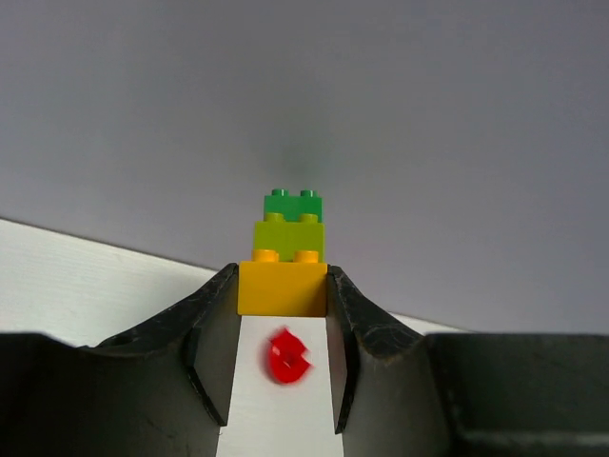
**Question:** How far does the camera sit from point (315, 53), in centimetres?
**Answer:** About 15.9 centimetres.

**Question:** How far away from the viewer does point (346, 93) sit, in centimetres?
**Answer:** Looks like 17.7 centimetres.

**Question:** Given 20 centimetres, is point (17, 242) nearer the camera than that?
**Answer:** Nope

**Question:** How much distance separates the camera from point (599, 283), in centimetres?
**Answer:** Somewhere near 36.6 centimetres.

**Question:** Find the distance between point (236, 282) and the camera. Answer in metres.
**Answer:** 0.128 metres or so.

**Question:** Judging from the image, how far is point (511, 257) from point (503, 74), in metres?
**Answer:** About 0.206 metres.

